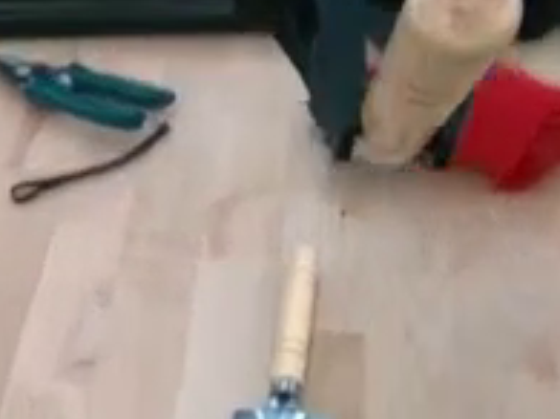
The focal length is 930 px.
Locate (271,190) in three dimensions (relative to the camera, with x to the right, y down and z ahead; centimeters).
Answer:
(-0.8, -1.1, 60.1)

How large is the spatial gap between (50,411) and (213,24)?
1.191 feet

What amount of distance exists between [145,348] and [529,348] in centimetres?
19.8

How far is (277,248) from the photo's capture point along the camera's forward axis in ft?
1.84

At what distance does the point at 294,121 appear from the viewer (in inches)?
25.58

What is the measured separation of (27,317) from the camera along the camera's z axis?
0.52 m

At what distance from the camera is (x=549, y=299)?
534mm

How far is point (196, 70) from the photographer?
69.9cm

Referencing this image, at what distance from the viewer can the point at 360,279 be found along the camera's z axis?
544 millimetres

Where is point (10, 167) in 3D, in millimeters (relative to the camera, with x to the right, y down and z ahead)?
(-183, -30, 619)

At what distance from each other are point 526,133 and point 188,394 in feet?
0.80

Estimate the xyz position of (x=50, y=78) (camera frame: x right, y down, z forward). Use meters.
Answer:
(-0.167, -0.095, 0.671)

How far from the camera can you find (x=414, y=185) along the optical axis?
602mm

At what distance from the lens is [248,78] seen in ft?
2.25

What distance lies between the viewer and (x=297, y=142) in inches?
24.99
